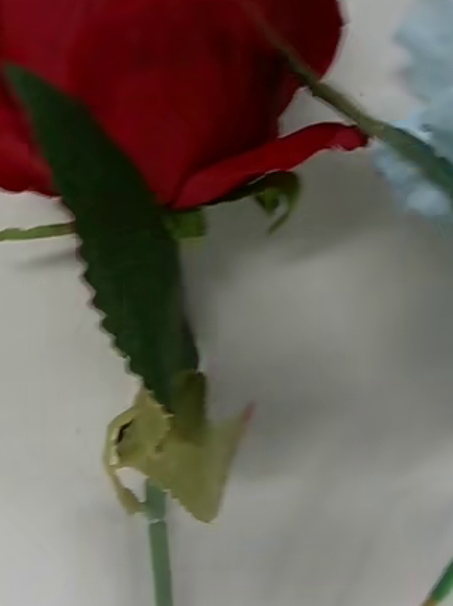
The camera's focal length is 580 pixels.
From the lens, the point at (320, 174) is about 0.16 m away.
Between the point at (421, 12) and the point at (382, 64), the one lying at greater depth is the point at (382, 64).
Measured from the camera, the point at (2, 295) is 0.16 m away.
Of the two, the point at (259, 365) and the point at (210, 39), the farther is the point at (259, 365).
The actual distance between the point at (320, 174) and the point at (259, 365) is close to 0.06 m.
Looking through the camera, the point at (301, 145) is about 0.11 m away.
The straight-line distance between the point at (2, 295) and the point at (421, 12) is 0.13 m.
